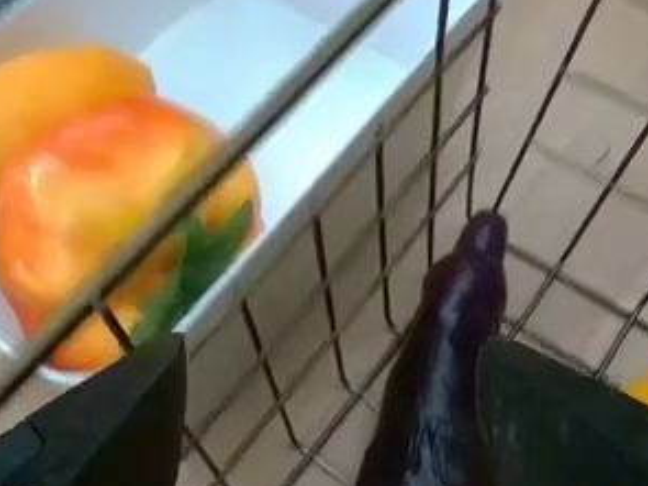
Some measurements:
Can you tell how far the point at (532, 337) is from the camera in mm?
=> It's 241 mm away.
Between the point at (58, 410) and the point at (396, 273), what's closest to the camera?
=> The point at (58, 410) is closest.
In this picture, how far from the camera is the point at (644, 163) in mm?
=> It's about 282 mm away.
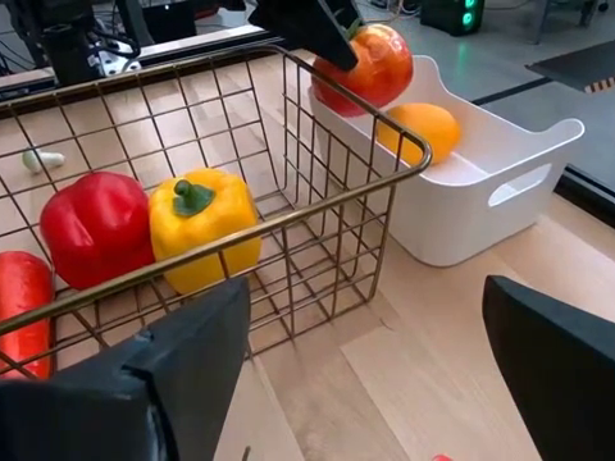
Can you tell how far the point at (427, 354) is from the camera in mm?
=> It's 256 mm away.
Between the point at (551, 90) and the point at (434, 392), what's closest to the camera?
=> The point at (434, 392) is closest.
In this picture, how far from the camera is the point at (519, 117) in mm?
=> It's about 2338 mm away.
